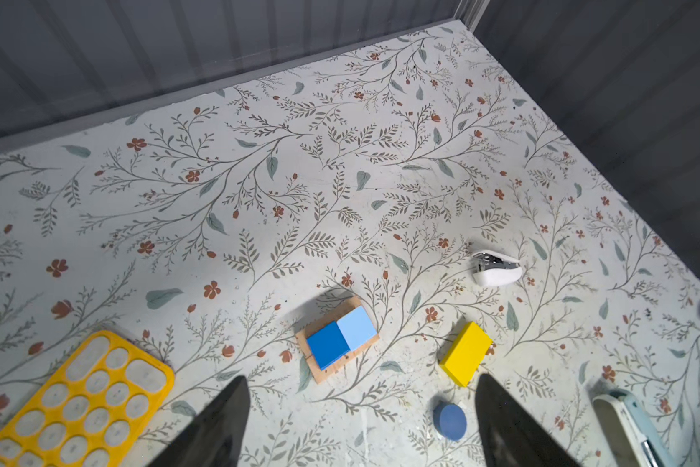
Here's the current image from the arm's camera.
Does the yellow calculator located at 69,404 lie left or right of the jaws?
left
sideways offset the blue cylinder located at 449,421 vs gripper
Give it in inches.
right 3.5 inches
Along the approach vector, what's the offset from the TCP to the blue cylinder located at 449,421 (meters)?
0.109 meters
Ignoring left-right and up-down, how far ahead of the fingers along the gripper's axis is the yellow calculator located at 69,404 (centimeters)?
8.6 centimeters
